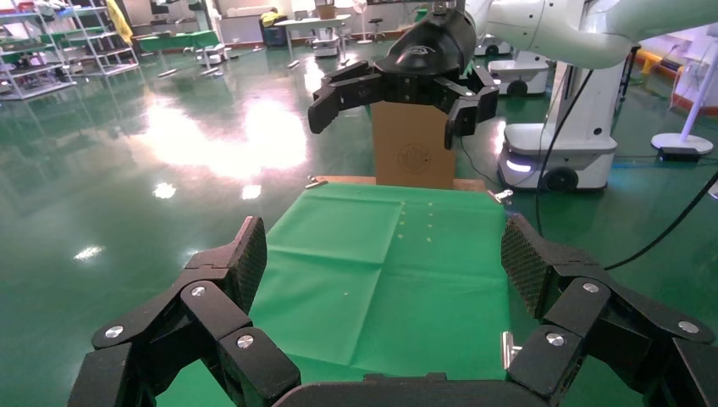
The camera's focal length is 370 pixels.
<question>Which is farther from the spot the photo was taken from, the spot at pixel (661,100) or the spot at pixel (589,184)?</question>
<answer>spot at pixel (661,100)</answer>
<question>Looking at this photo, what's the depth of the spot at pixel (599,108)? Give it in m. Just the number.</question>
<answer>2.1</answer>
<question>Is the carton at (415,157) more than 4 metres from where the picture was taken? Answer yes or no.</question>
<answer>No</answer>
<question>Is the spot at pixel (523,170) more than 1 metre from where the picture was taken? Answer yes or no.</question>
<answer>Yes</answer>
<question>Which is the far one, the spot at pixel (242,114) or the spot at pixel (601,220)?</question>
<answer>spot at pixel (242,114)</answer>
